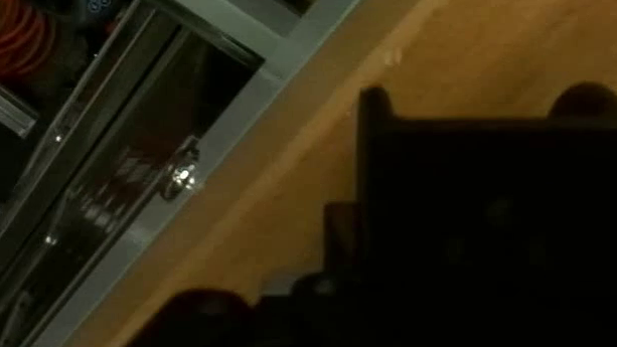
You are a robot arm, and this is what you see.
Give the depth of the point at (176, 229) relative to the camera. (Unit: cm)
23.4 cm

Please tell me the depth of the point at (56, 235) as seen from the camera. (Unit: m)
0.444 m

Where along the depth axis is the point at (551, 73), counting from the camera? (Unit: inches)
6.8 in

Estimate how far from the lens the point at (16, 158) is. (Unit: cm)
128.8 cm

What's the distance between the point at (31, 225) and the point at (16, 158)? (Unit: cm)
81.6 cm

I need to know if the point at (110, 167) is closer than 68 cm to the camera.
yes

